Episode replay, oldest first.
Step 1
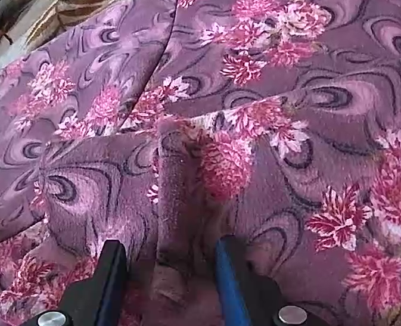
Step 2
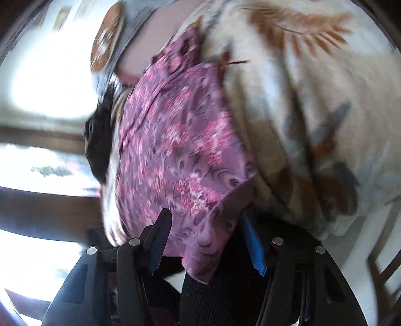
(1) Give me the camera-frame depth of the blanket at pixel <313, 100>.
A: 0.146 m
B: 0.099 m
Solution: B
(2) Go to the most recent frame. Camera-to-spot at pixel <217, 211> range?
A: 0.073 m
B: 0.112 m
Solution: B
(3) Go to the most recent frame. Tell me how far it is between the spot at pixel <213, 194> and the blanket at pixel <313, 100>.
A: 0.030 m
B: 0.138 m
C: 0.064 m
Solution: B
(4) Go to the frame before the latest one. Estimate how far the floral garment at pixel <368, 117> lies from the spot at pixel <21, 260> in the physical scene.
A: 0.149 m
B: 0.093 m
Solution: A
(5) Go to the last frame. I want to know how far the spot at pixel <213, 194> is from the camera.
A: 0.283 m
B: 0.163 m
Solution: B
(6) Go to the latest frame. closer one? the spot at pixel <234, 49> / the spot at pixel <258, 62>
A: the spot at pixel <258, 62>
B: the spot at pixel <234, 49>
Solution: A
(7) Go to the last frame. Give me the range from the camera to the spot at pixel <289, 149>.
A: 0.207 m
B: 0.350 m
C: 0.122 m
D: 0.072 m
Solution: C
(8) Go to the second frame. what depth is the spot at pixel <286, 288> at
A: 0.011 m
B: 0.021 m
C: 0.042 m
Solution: C
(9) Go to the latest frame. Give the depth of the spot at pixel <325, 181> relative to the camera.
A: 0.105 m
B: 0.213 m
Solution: A
